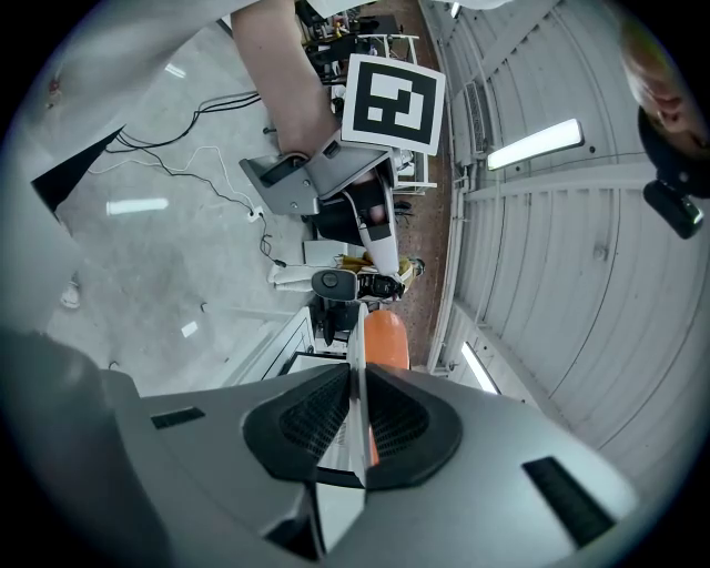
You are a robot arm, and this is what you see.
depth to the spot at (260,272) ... 160 cm
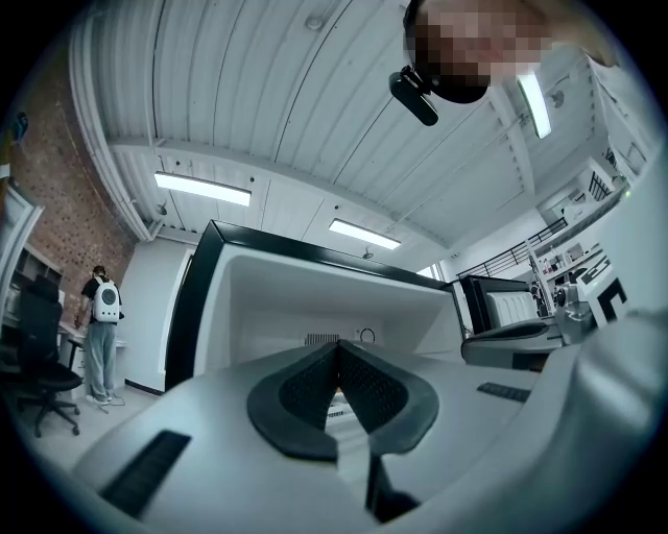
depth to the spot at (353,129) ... 126 cm
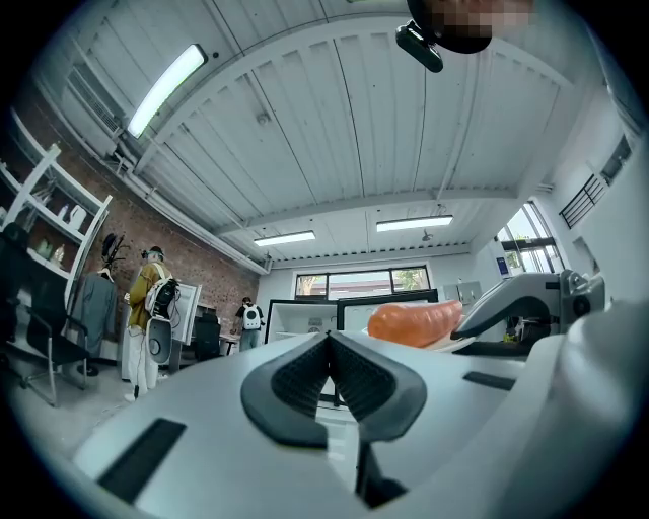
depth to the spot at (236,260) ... 350 cm
